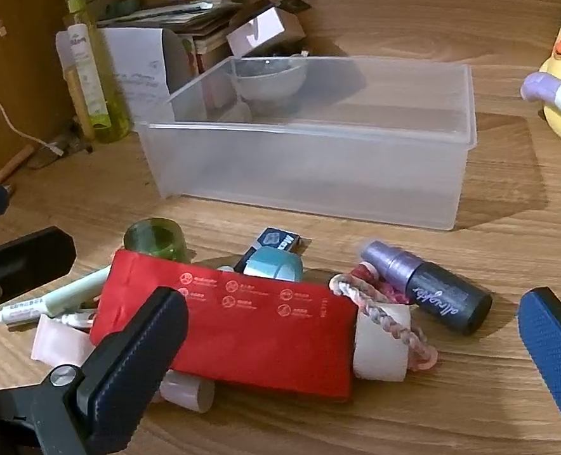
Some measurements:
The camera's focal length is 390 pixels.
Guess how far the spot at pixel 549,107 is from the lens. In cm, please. It's 28.4 centimetres away.
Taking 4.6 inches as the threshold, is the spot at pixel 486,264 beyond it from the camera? Yes
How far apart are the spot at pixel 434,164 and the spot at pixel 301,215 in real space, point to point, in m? ~0.113 metres
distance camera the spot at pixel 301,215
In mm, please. Around 303 millimetres.
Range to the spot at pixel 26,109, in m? Maybe 0.468 metres.
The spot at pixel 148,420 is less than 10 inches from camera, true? Yes
